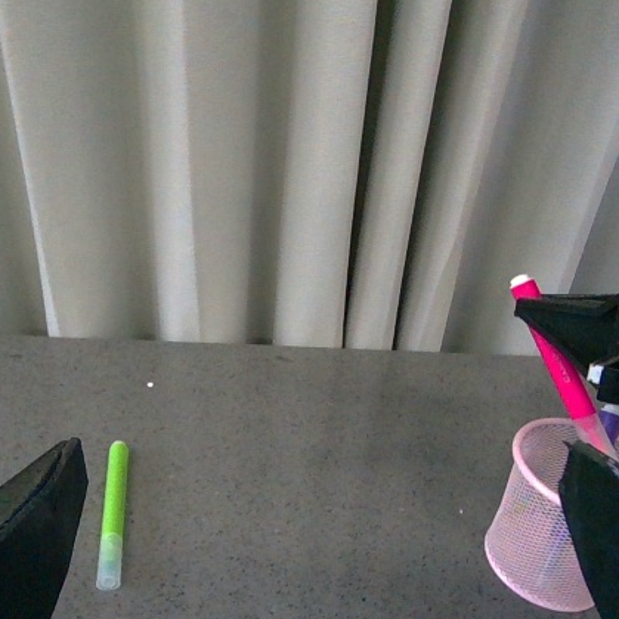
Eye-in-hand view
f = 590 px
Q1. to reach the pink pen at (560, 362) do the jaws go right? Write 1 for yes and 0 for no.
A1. 1

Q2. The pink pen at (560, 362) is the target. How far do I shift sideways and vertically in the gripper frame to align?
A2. 16.2 cm to the right, then 11.0 cm down

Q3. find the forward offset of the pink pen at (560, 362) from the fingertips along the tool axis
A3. 20.8 cm

